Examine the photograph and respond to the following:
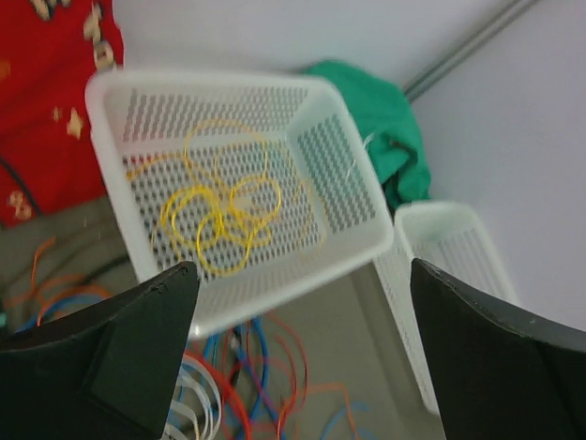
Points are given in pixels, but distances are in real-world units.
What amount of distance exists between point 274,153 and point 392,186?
0.27 m

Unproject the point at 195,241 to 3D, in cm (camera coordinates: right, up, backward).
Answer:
(-11.9, -2.7, -45.2)

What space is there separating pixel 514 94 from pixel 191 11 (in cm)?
55.6

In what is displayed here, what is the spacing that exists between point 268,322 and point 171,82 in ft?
1.02

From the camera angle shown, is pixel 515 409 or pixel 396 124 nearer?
pixel 515 409

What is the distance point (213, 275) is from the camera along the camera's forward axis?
453mm

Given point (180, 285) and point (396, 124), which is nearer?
point (180, 285)

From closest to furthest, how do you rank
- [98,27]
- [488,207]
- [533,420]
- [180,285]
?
[533,420], [180,285], [98,27], [488,207]

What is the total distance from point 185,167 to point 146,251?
7.26 inches

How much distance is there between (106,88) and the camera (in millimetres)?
343

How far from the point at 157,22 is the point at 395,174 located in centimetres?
47.1

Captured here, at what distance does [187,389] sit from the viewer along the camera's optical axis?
0.39 m

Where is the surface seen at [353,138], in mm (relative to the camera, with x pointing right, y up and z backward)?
(90, 120, -538)

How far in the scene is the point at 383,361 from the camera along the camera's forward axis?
56.3cm

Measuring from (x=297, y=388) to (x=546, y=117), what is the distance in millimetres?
593

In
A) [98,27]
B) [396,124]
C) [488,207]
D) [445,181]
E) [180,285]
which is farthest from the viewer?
[445,181]

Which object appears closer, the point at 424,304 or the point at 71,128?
the point at 424,304

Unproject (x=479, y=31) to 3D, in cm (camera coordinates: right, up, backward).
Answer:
(34.4, 34.7, -66.2)

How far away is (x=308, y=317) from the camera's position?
1.705 ft

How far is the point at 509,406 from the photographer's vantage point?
7.5cm

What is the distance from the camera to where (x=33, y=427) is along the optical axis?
6.5 centimetres

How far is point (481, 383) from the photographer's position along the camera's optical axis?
0.09 metres

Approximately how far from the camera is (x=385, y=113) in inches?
24.15
